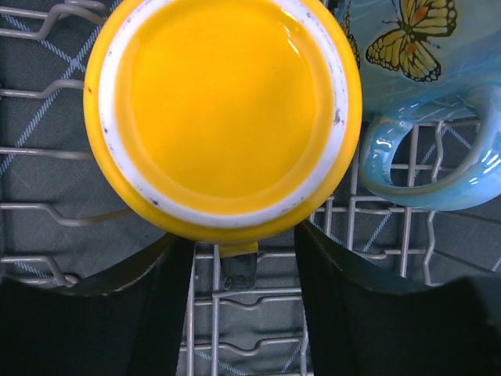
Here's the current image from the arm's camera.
<question>Under 5 cm from my fingertips to the light blue mug seen at (428,54)?</question>
<answer>No</answer>
<question>Is the cup seen at (223,103) positioned less than 10 cm from the arm's fingertips?</question>
<answer>Yes</answer>
<question>Relative to the TCP, is the dish rack seen at (354,217) off to the right?</question>
<answer>Yes</answer>
